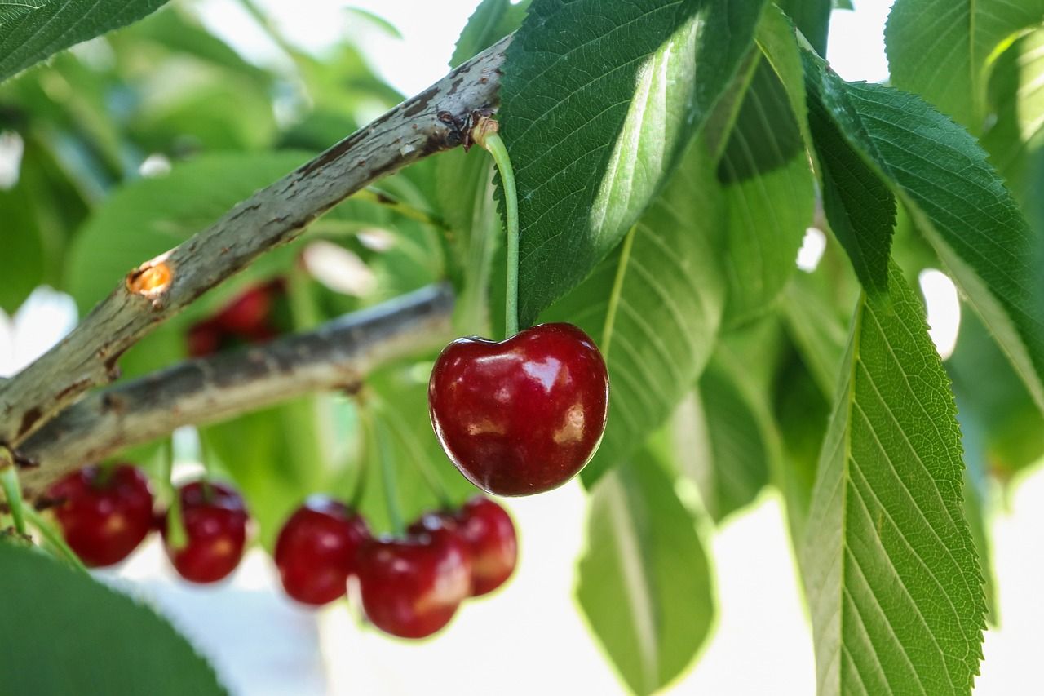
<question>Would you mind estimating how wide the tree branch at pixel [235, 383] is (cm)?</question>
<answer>1.1</answer>
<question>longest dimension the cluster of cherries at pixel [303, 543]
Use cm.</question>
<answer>9.4</answer>
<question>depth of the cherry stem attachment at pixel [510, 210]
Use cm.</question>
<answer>18.9</answer>
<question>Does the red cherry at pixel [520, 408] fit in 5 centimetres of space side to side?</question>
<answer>yes</answer>
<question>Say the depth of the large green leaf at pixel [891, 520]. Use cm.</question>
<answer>21.9</answer>
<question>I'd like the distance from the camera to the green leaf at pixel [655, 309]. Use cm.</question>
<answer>26.7</answer>
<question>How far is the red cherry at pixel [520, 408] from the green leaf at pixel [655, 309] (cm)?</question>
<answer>7.7</answer>
